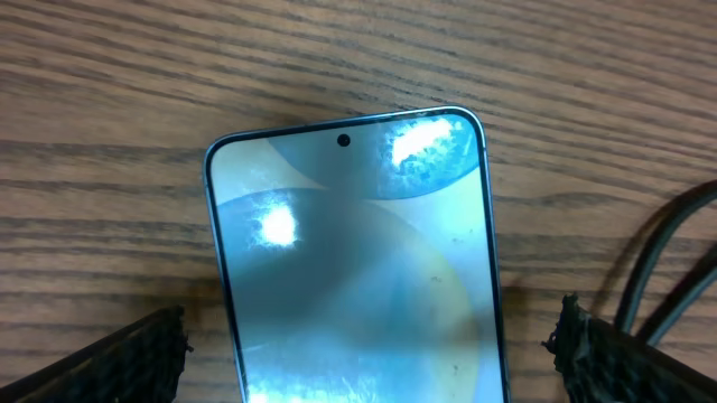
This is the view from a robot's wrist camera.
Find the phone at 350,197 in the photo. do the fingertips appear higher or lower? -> lower
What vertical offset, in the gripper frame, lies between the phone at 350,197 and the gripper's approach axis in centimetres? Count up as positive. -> 3.0
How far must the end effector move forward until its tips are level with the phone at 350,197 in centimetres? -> 1.7
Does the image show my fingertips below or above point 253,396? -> above
